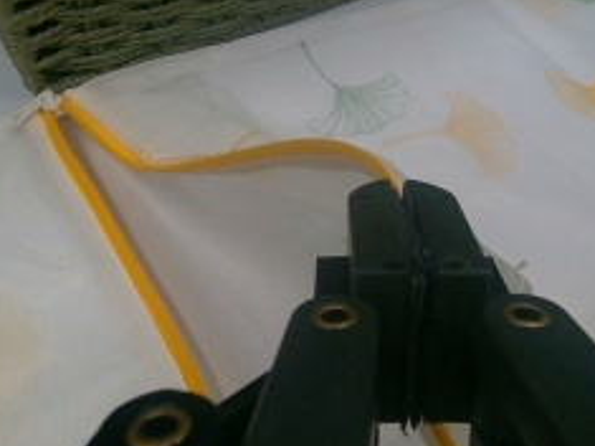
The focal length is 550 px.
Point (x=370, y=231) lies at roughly 9.0 centimetres from the camera.
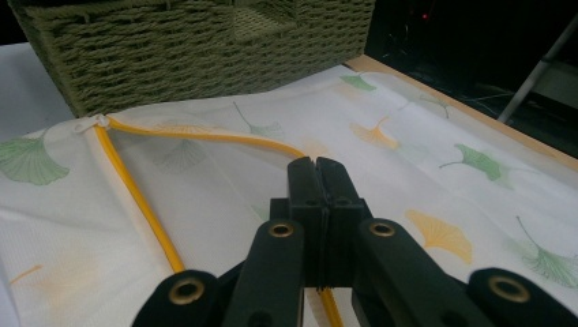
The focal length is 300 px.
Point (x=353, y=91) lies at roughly 37.5 centimetres from the camera.
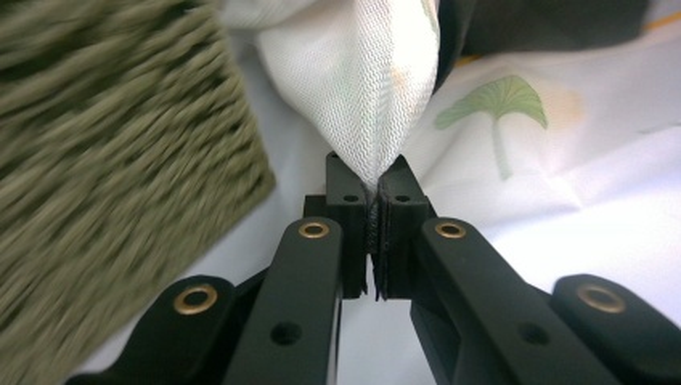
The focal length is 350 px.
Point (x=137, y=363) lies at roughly 4.8 centimetres from the camera.
